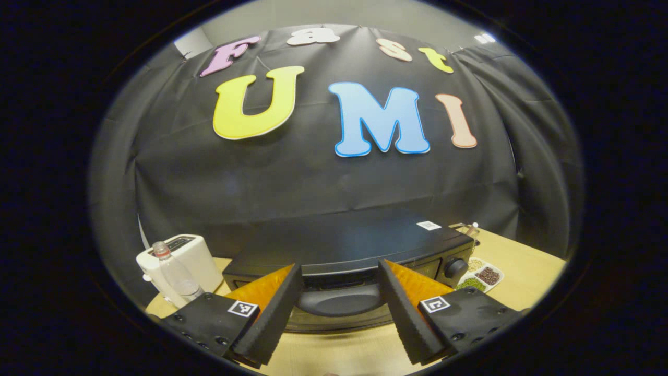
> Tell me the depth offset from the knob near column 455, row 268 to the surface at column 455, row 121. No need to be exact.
15 in
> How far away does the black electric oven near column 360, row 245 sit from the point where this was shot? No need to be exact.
9 in
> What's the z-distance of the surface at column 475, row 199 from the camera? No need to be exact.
23 in
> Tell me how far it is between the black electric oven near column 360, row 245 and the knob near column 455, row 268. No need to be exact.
6 in
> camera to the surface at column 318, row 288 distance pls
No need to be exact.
6 in
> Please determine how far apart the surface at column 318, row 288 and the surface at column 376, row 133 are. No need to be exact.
21 in
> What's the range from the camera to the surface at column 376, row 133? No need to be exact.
20 in
